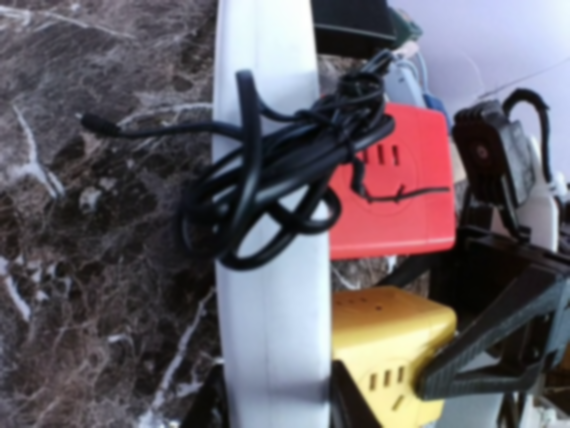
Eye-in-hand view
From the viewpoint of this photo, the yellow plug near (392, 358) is 10 centimeters away.
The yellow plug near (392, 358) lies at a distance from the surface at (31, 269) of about 18 centimeters.
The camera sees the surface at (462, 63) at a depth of 52 centimeters.
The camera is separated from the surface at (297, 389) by 8 centimeters.
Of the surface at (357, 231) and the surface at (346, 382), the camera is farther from the surface at (357, 231).
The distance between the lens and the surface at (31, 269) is 13 centimeters.
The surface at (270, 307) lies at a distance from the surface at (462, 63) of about 69 centimeters.
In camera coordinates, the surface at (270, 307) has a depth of 8 centimeters.
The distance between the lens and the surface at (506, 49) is 44 centimeters.
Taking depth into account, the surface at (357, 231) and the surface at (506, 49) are 66 centimeters apart.
